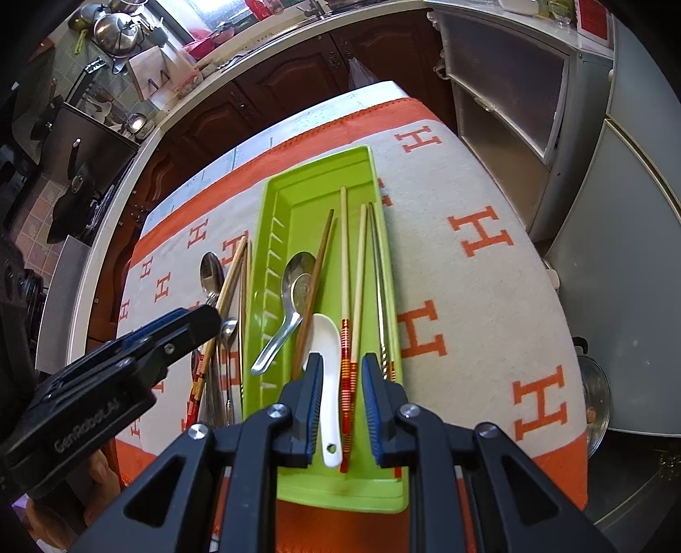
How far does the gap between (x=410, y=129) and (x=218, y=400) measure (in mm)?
395

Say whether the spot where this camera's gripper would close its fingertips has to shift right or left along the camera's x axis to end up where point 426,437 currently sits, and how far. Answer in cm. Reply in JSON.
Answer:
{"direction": "right", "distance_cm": 2.4}

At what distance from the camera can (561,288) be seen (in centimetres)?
54.7

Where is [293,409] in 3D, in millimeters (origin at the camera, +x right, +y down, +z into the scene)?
(-17, 41, 84)

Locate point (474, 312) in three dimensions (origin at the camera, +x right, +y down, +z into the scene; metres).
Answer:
(0.102, 0.015, 0.182)

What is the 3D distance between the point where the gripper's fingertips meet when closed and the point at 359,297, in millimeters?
94

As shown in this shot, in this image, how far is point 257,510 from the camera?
0.04 metres

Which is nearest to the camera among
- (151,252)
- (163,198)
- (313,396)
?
(313,396)

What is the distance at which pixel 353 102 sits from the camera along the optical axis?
36.0 cm

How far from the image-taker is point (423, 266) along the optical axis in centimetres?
21.1

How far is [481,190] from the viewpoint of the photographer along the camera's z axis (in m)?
0.21

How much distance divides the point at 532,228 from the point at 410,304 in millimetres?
707

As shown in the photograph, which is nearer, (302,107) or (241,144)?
(241,144)

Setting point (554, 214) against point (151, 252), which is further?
point (554, 214)

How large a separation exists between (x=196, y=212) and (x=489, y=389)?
0.48 m

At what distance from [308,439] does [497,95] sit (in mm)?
835

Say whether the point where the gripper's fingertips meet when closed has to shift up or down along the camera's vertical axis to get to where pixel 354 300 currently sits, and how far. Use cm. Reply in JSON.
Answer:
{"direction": "up", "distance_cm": 3.0}

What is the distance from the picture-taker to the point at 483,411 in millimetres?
153

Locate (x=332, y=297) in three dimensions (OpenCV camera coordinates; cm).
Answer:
(-0.8, 0.4, 23.1)

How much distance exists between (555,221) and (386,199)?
2.181ft

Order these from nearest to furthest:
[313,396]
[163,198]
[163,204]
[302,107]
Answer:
1. [313,396]
2. [163,204]
3. [163,198]
4. [302,107]

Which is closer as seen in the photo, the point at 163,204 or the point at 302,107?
the point at 163,204

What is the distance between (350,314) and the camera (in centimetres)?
21.2

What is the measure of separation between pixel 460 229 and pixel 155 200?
0.90 metres

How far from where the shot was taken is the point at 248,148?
1.391 feet

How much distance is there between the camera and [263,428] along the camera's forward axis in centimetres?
7.0

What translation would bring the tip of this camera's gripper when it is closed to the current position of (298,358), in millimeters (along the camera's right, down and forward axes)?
(-36, 16, 77)
